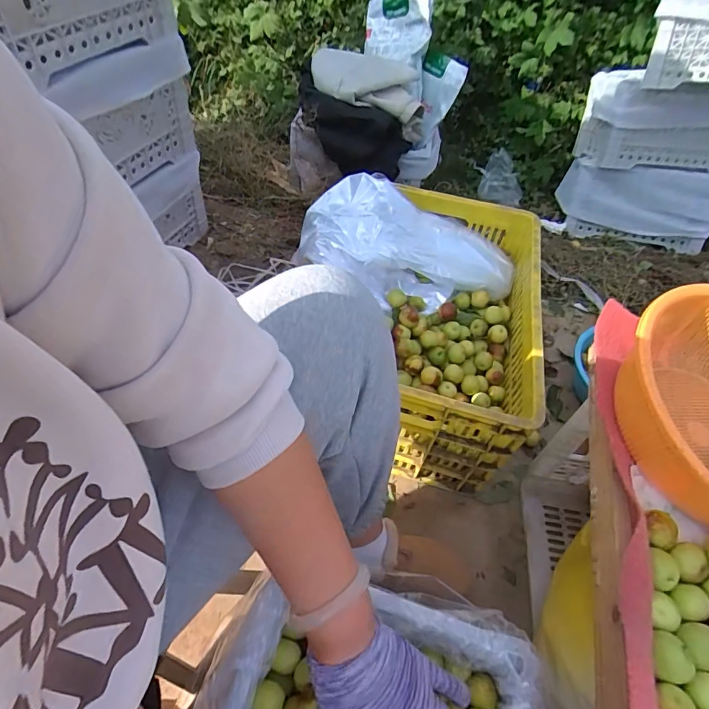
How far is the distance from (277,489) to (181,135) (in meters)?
0.955

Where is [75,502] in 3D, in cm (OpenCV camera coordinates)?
(-12.9, 6.8, 20.7)

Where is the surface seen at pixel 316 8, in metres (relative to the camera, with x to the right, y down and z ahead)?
(-0.136, -1.227, 1.594)

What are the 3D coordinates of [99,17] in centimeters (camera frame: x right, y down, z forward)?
(-41.2, -54.6, 72.8)

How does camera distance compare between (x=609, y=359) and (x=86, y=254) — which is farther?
(x=609, y=359)

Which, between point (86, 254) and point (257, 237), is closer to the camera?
point (86, 254)

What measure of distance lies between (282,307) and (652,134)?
1485 millimetres

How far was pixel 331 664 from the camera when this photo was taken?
1.113 feet

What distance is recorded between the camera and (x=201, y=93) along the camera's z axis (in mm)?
1630

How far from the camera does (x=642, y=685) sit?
313 millimetres

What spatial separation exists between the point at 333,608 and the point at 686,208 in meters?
1.660

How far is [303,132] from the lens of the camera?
4.280 ft

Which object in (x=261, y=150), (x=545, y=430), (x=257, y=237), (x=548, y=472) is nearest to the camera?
(x=548, y=472)

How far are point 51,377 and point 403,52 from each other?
156.7cm

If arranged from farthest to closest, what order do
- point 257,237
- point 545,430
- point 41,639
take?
point 257,237, point 545,430, point 41,639

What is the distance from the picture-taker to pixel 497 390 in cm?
77.1

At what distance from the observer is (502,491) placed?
2.745 ft

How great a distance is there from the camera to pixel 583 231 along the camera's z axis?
1.584 m

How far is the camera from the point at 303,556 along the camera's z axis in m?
0.330

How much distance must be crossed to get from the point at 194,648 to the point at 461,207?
915 millimetres

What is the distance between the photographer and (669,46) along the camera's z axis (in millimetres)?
1173

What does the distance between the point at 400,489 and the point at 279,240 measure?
2.477 feet

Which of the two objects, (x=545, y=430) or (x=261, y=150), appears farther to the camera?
(x=261, y=150)
